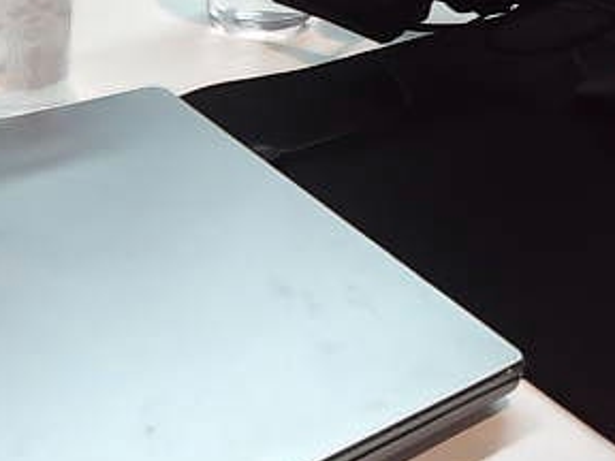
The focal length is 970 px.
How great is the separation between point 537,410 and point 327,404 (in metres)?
0.08

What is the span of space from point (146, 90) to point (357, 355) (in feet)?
0.66

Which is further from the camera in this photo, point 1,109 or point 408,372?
point 1,109

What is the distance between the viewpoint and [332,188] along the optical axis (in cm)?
42.2

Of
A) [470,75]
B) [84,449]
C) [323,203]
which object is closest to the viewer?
[84,449]

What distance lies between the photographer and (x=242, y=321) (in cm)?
31.5

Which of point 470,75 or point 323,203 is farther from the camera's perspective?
point 470,75

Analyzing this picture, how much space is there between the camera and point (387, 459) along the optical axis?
0.30 metres

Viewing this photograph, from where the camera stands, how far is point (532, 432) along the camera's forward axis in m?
0.32

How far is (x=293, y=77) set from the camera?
0.52 metres

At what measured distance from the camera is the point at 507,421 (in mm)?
320

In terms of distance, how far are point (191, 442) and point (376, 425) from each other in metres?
0.05

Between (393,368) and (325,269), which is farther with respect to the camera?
(325,269)

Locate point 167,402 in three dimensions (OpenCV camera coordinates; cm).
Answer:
(-4.1, 5.0, 28.0)

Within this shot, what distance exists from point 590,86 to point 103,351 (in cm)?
32.5

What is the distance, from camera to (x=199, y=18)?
0.59m

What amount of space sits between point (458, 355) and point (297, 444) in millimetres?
67

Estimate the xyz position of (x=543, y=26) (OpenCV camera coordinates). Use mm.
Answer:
(144, -125, 613)

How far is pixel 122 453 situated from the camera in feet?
0.86

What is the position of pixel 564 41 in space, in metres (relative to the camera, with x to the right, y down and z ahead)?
(0.152, -0.112, 0.593)

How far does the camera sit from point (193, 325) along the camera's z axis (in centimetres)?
31.0

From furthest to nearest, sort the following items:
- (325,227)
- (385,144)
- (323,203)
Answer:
(385,144) → (323,203) → (325,227)

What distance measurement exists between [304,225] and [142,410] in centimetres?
11.5
